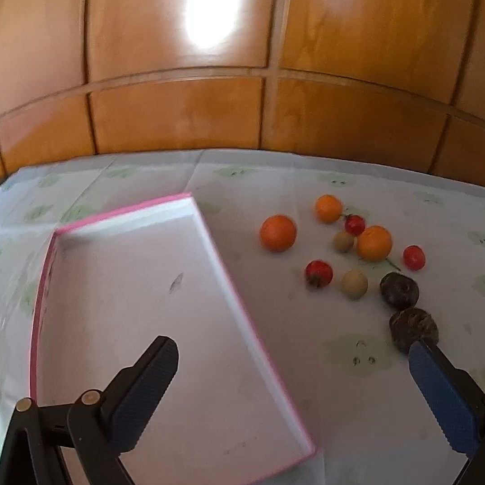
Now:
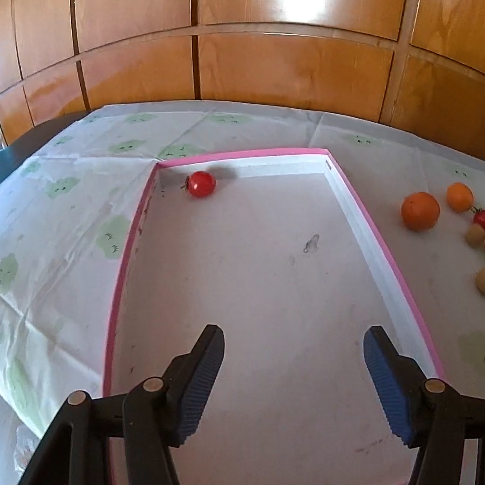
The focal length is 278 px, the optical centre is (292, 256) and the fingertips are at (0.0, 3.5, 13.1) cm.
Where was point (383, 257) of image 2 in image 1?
[230, 287]
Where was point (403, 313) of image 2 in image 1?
[248, 333]
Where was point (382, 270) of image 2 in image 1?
[231, 296]
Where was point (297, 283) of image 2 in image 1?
[164, 318]
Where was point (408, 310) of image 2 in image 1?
[250, 330]
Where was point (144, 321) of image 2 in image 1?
[57, 365]
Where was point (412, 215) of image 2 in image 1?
[269, 238]
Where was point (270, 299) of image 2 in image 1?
[145, 333]
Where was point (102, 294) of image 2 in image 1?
[26, 350]
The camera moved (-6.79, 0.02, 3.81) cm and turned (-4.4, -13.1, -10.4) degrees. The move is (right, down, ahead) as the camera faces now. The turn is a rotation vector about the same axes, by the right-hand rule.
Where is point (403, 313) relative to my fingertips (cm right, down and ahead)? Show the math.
Match in image 1: (248, 333)
Lens distortion: too large to triangulate
Estimated depth ≈ 16.8 cm
Right of the camera ≈ 7.2 cm
Down from the camera ≈ 3.7 cm
Offset = (right, down, depth) − fingertips = (7.2, 3.7, 16.8) − (0.0, 3.5, 13.1) = (7.2, 0.2, 3.7) cm
Would closing now pinch that exact spot? no
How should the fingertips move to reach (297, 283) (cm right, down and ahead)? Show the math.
Match in image 1: (164, 318)
Lens distortion: too large to triangulate
Estimated depth ≈ 20.1 cm
Right of the camera = (x − centre x) × depth / focal length = (297 − 292) × 20.1 / 278 = 0.4 cm
Down from the camera = (y − centre y) × depth / focal length = (283 − 256) × 20.1 / 278 = 2.0 cm
Offset = (right, down, depth) − fingertips = (0.4, 2.0, 20.1) − (0.0, 3.5, 13.1) = (0.4, -1.5, 7.0) cm
Would closing now pinch that exact spot? no
